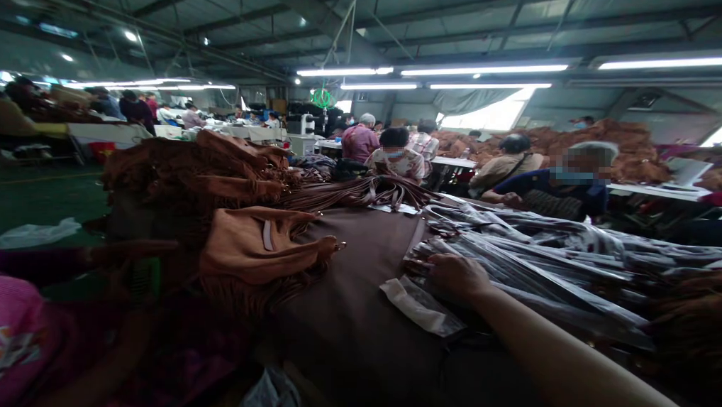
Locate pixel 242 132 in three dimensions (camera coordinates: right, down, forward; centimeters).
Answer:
(-270.1, -212.6, 480.4)

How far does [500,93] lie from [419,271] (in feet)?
32.315

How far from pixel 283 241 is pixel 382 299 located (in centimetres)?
27.4

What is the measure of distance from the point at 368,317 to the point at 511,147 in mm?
2285

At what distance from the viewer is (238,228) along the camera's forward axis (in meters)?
0.475

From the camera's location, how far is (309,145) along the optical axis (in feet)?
9.907

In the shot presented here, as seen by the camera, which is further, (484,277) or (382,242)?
(382,242)

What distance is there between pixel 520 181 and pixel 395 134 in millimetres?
824

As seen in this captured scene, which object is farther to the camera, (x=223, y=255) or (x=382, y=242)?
(x=382, y=242)

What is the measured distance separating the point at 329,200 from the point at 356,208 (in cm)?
11.4

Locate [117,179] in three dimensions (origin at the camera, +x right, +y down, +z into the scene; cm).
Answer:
(-104.3, -13.7, 83.5)

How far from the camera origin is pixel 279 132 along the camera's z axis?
5.693 m

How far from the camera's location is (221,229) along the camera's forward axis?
44.7 cm

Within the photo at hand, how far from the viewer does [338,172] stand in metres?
1.205

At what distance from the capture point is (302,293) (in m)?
0.403

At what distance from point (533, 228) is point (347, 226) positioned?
2.310 feet

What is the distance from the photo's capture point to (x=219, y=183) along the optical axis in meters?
0.649

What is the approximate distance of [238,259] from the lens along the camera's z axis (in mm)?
379

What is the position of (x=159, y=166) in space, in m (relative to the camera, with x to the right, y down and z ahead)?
(-0.793, -0.193, 0.791)

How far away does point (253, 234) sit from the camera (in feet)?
1.602
